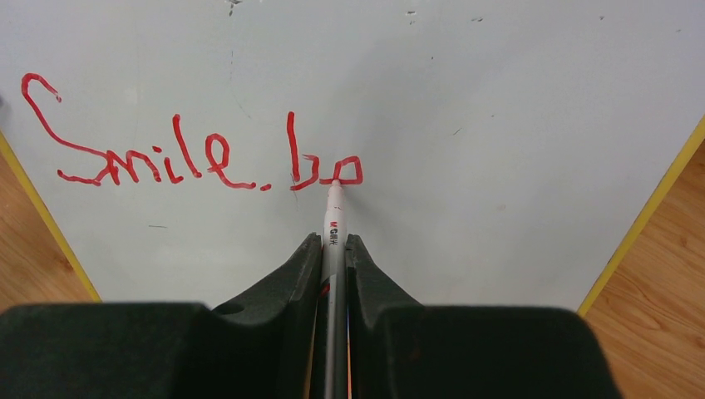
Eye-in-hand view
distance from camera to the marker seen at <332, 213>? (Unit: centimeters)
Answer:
about 16.0 cm
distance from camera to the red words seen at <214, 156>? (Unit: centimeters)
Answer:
about 18.0 cm
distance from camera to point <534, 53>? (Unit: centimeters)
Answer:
about 14.5 cm
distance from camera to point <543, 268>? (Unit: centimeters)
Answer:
about 22.0 cm
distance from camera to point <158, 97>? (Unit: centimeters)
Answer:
about 16.2 cm
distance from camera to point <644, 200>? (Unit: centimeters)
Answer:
about 18.6 cm
